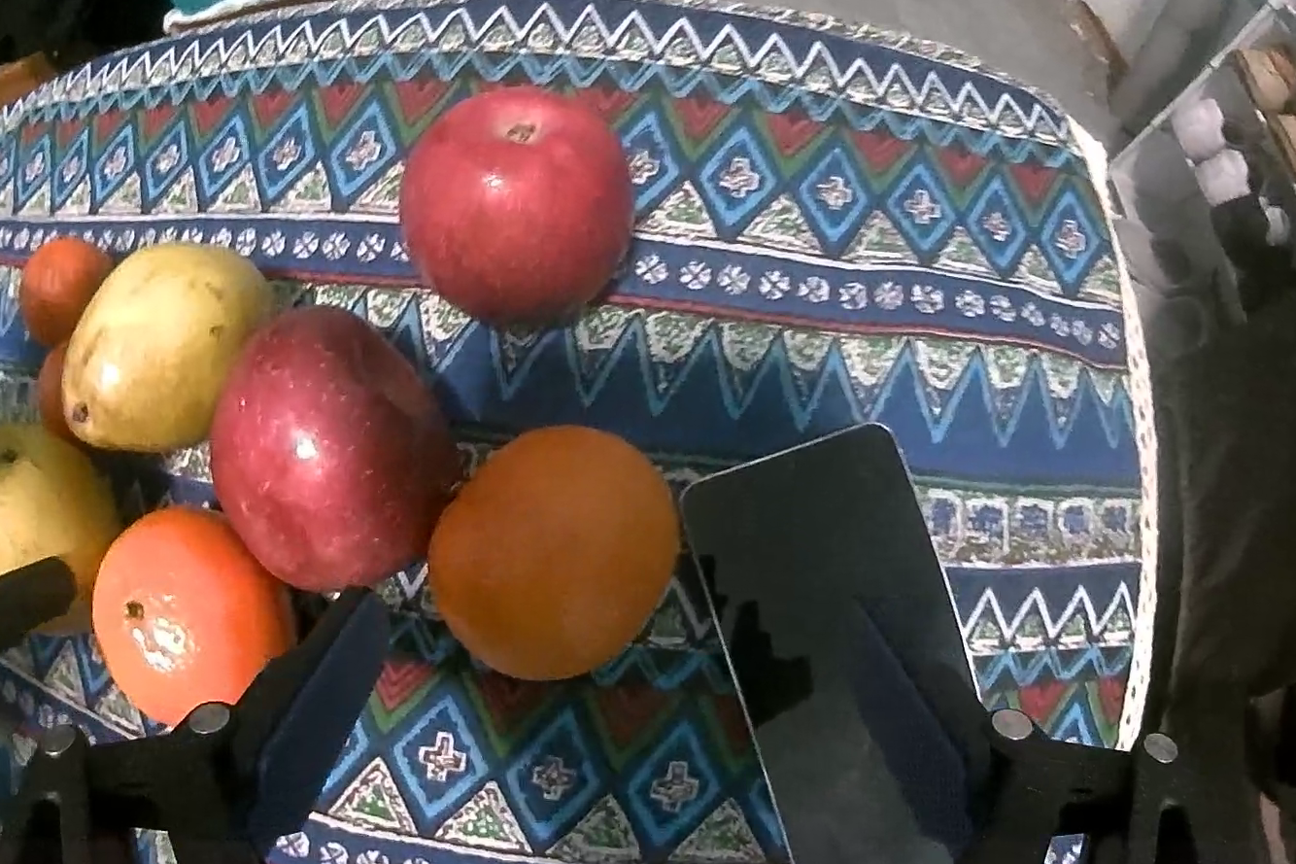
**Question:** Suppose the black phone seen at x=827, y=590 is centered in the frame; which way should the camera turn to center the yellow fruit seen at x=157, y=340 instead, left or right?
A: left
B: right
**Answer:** A

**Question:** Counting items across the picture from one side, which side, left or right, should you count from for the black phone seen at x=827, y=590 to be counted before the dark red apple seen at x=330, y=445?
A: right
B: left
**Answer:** A

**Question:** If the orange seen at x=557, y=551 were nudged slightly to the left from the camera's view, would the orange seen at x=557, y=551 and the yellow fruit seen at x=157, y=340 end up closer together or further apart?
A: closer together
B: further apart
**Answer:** A

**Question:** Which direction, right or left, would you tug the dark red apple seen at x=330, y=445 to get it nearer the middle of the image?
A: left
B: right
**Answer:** B

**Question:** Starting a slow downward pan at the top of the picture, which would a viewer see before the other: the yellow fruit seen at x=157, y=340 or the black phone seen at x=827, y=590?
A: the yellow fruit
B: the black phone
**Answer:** A

